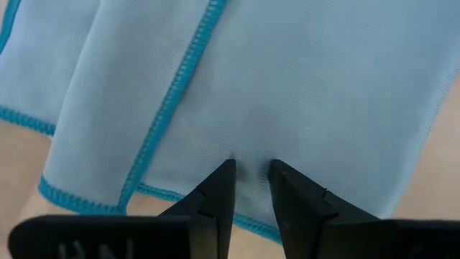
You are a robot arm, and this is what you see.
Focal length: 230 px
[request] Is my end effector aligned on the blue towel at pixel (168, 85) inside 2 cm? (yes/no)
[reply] No
